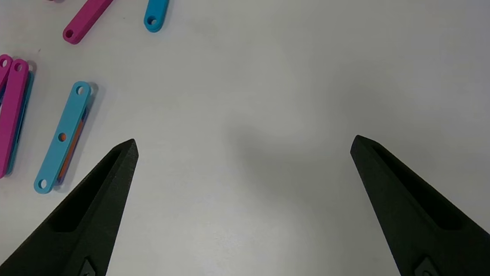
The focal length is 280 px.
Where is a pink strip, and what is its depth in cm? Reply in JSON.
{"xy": [11, 104], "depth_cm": 29.2}
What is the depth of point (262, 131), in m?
0.253
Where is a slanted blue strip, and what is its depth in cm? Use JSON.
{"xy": [76, 103], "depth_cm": 27.8}
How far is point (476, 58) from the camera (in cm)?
22.8
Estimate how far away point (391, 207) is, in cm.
9.2
